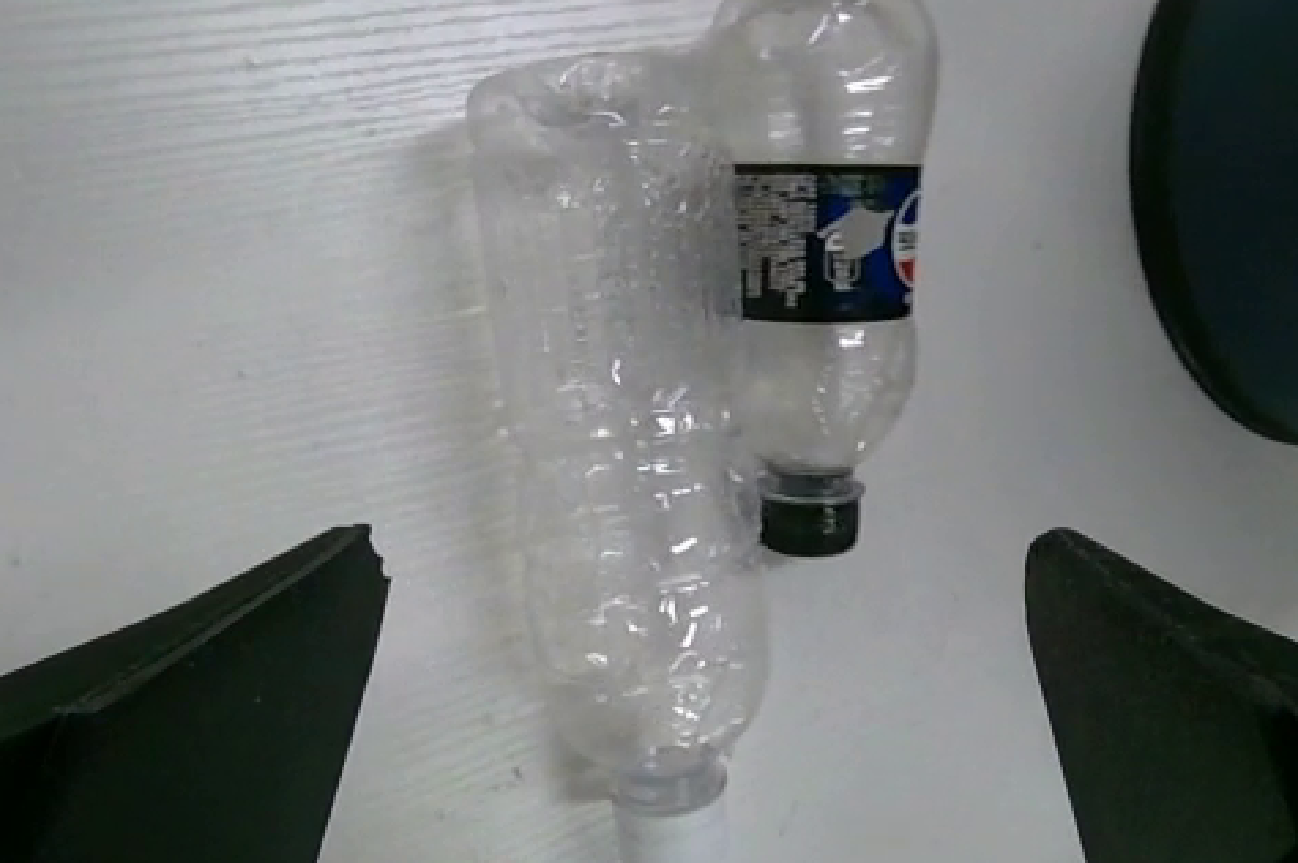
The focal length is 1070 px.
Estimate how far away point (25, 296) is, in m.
0.24
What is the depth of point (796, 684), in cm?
34.5
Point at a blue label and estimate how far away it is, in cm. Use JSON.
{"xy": [829, 233], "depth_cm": 27.2}
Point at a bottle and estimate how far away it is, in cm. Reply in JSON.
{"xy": [605, 184], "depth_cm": 25.0}
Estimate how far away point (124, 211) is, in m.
0.24
